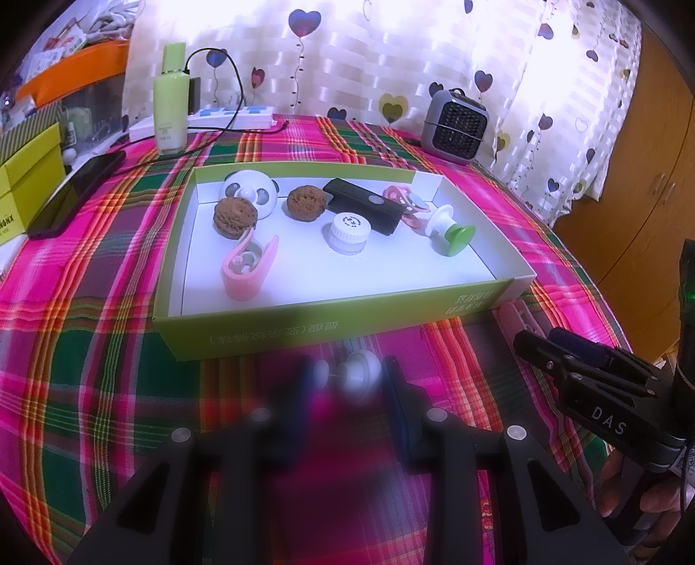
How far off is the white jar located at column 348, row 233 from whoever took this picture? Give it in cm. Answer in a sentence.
The distance between the lens and the white jar located at column 348, row 233 is 17.2 centimeters.
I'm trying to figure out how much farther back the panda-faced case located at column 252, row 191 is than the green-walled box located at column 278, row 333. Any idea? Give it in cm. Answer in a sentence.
The depth gap between the green-walled box located at column 278, row 333 and the farther panda-faced case located at column 252, row 191 is 6.1 centimeters.
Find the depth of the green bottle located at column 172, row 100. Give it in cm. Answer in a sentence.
The green bottle located at column 172, row 100 lies at roughly 20.3 centimeters from the camera.
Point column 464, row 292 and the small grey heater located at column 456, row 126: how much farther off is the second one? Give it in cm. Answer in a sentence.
In this image, the small grey heater located at column 456, row 126 is behind point column 464, row 292 by roughly 23.0 centimeters.
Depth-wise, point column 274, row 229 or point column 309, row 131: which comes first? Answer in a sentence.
Comparing point column 274, row 229 and point column 309, row 131, the smaller distance from the camera belongs to point column 274, row 229.
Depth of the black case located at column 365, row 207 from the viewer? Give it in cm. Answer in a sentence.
The depth at the black case located at column 365, row 207 is 19.8 centimeters.
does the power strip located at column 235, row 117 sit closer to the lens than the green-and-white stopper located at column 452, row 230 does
No.
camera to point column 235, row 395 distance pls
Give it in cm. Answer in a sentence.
Measured from the camera, point column 235, row 395 is 11.1 centimeters away.
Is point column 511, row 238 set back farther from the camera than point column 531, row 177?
No.
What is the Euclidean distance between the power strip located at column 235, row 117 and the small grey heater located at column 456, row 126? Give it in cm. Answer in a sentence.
The distance separating the power strip located at column 235, row 117 and the small grey heater located at column 456, row 126 is roughly 36.9 centimeters.
